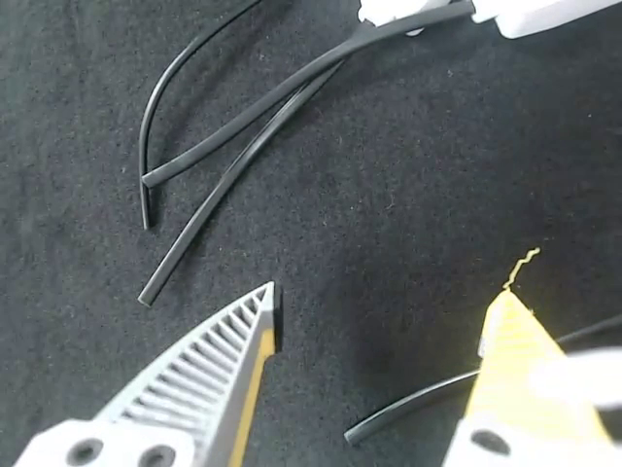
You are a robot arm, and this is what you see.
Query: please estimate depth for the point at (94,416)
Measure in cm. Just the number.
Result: 16.6
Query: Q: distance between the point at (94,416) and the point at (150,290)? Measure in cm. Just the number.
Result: 5.1
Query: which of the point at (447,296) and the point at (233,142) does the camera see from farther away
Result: point at (233,142)
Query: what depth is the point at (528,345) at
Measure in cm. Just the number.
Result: 10.1
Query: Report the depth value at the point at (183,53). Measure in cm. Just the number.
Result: 17.6
